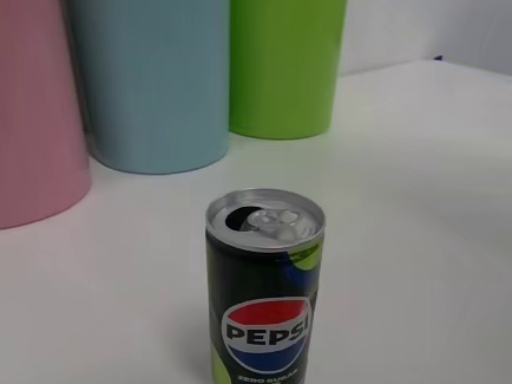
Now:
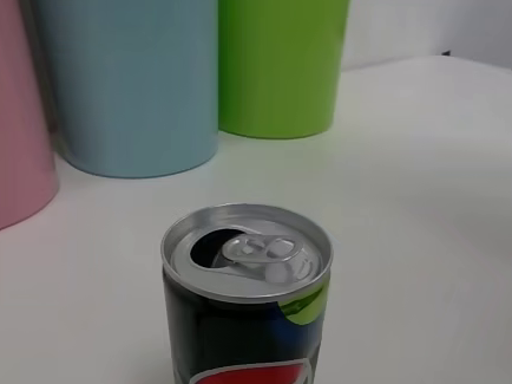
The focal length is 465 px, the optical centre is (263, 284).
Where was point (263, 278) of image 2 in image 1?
[276, 237]
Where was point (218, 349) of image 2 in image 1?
[246, 287]
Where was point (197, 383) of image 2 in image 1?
[229, 315]
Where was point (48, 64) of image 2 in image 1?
[85, 76]
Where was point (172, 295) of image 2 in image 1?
[212, 250]
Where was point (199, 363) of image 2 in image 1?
[231, 300]
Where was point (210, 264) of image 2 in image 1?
[239, 228]
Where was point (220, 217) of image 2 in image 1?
[244, 198]
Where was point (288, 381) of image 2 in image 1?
[294, 313]
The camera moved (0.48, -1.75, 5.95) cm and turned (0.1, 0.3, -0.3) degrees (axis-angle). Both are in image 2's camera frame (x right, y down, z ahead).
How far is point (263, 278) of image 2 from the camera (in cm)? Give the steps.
In image 1: (276, 237)
Lens distortion: small
With the camera's turn undone = (276, 237) rotated by (-0.1, -0.3, 0.3) degrees = (274, 238)
Disparity in y = 238 - 278 = -40 px
Pixels from centre = 238 - 284 = -46 px
Depth = (focal length * move down - pixels from centre * move ahead) / disparity = (465 * (-1.75) - (-46) * 5.95) / (-40) = (-813.75 - (-273.7)) / (-40) = -540.05 / (-40) = 13.5 cm
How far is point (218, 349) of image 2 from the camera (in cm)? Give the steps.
In image 1: (246, 287)
Lens distortion: small
With the camera's turn undone = (246, 287) rotated by (-0.1, -0.3, 0.3) degrees = (244, 288)
Disparity in y = 288 - 349 = -61 px
Pixels from centre = 288 - 284 = 4 px
Depth = (focal length * move down - pixels from centre * move ahead) / disparity = (465 * (-1.75) - 4 * 5.95) / (-61) = (-813.75 - 23.8) / (-61) = -837.55 / (-61) = 13.7 cm
